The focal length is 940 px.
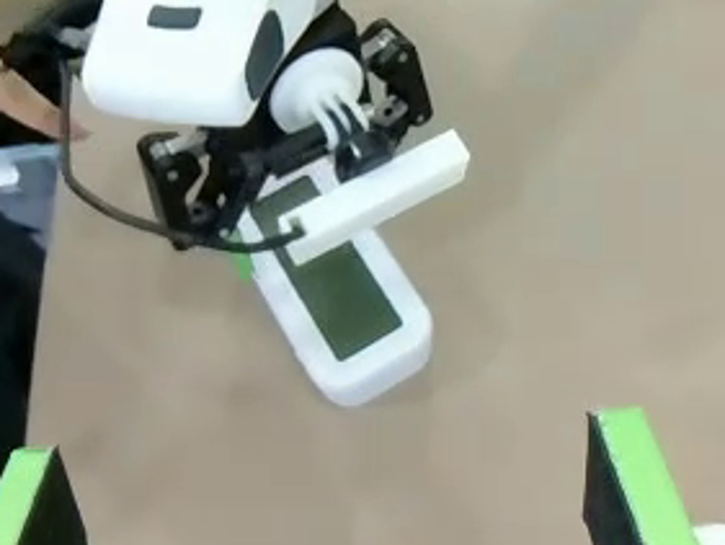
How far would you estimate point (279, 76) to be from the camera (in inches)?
13.95

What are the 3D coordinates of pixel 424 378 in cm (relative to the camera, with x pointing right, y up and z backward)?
(3.5, -6.0, -52.7)

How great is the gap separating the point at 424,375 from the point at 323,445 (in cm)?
6.9

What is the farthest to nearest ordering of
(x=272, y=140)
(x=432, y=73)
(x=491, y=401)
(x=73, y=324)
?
(x=432, y=73)
(x=73, y=324)
(x=491, y=401)
(x=272, y=140)

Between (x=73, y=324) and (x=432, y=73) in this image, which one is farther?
(x=432, y=73)

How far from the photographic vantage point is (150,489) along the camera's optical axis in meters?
0.515

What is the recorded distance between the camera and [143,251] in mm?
574

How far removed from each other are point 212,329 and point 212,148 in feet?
0.503

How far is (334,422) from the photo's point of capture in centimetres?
52.2

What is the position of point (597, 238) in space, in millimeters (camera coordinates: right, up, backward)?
(140, 19, -549)

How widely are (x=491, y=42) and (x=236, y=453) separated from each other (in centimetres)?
31.3

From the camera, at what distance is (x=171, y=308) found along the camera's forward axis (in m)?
0.557

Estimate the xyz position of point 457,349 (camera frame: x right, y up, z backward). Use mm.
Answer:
(54, -44, -532)

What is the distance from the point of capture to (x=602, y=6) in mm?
613

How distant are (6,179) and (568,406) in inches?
50.92

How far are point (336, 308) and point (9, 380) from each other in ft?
1.302

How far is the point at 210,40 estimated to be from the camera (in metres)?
0.320

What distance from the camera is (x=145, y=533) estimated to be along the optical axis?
1.656 ft

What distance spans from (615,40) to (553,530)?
322 millimetres

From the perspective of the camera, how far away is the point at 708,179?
557 millimetres

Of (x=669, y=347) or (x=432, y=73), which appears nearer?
(x=669, y=347)

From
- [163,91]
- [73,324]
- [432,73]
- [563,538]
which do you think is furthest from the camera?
[432,73]

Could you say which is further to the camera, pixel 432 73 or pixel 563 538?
pixel 432 73
